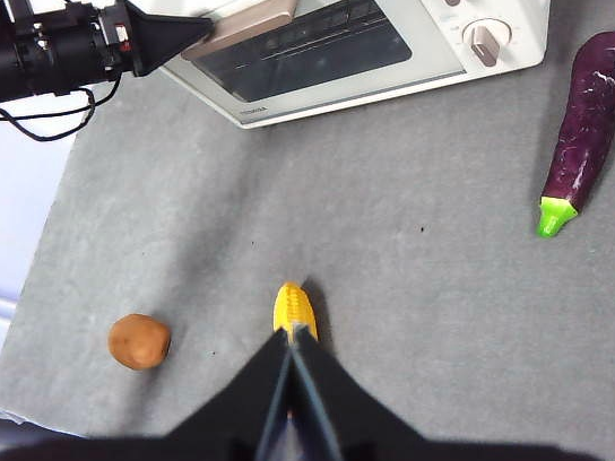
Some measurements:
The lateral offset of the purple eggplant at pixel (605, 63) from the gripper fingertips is 232 millimetres to the right.
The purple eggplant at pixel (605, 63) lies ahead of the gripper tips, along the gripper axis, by 289 millimetres.
